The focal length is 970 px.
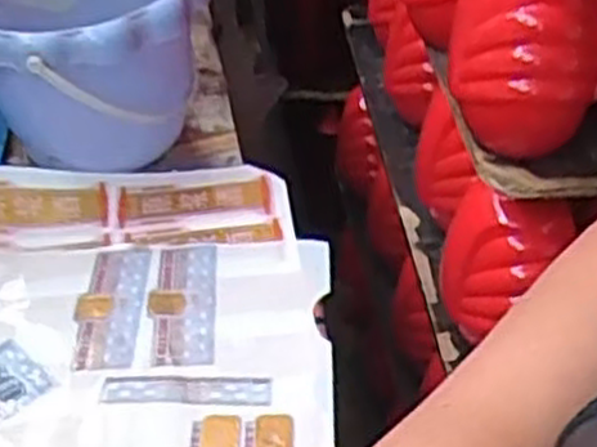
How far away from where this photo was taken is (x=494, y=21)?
0.56 metres

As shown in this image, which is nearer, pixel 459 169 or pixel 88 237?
pixel 88 237

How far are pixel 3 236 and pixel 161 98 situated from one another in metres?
0.13

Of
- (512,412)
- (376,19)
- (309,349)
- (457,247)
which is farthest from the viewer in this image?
(376,19)

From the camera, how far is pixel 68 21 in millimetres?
658

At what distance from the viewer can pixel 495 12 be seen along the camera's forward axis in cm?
56.3

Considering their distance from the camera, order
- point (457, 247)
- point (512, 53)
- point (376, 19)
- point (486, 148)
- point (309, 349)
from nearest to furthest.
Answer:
1. point (309, 349)
2. point (512, 53)
3. point (486, 148)
4. point (457, 247)
5. point (376, 19)

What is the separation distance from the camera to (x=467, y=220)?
699 mm

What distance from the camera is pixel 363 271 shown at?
1250 millimetres

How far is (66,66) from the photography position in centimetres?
55.1

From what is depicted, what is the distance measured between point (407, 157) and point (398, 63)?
0.10 metres

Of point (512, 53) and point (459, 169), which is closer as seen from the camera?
point (512, 53)

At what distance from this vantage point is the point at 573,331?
32.7 centimetres

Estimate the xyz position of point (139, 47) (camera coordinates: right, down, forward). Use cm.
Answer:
(-9.1, -10.0, 57.0)

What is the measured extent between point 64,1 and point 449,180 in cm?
34.2

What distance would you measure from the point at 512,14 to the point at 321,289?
18.7 centimetres

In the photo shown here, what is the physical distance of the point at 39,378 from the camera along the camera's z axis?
49.4cm

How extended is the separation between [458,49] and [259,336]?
22.6 cm

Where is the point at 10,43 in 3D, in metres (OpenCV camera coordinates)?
(-0.157, -0.098, 0.544)

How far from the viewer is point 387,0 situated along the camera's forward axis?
44.20 inches

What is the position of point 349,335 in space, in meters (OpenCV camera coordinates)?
(0.066, 0.144, 1.243)

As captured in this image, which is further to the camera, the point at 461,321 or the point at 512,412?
the point at 461,321

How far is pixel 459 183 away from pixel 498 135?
8.73 inches
